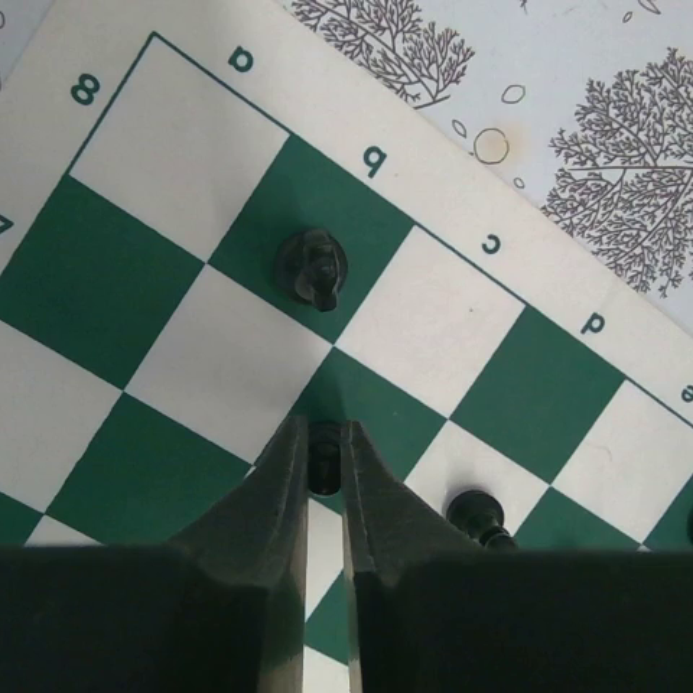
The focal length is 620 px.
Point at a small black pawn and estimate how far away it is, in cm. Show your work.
Location: (311, 260)
Endpoints: (299, 301), (322, 230)
Size in pixels = sqrt((322 - 299)**2 + (301 - 230)**2) = 75 px
Real size ~ 1.8 cm
Depth = focal length * real size / size in pixels = 620 * 1.8 / 75 = 14.9 cm
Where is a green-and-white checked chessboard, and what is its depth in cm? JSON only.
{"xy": [85, 360], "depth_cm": 14.7}
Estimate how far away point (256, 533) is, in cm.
8.0
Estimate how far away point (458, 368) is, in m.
0.163
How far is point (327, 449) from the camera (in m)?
0.153
